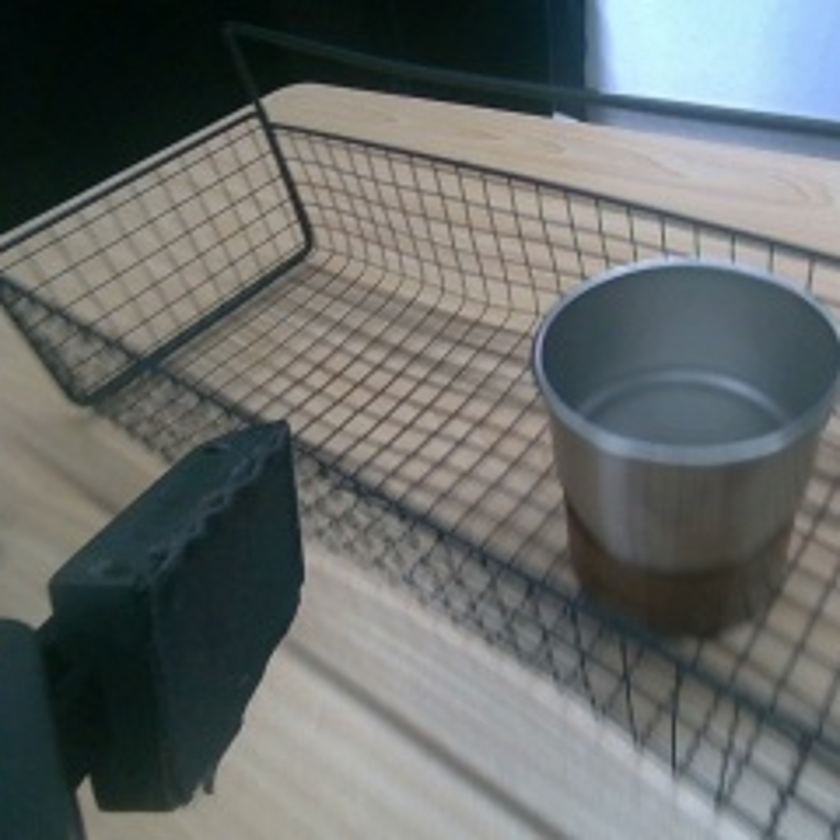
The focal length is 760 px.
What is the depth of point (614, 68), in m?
1.940
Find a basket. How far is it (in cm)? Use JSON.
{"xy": [309, 278], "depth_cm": 40.4}
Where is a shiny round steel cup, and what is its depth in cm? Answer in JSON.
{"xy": [691, 376], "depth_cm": 23.6}
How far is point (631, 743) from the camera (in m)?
0.207
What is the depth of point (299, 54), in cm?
142.8
